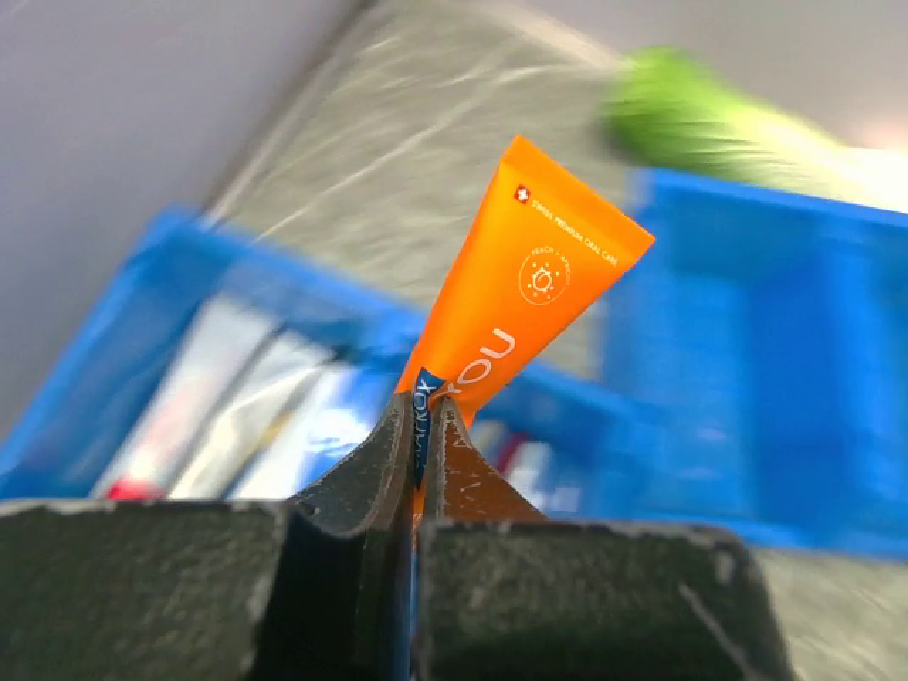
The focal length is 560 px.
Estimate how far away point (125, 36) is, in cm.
31.9
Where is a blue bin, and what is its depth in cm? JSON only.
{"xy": [758, 327], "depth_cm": 45.0}
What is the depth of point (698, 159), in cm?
46.6
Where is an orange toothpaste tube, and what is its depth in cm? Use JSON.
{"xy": [546, 244], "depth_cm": 13.1}
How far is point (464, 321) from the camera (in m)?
0.136
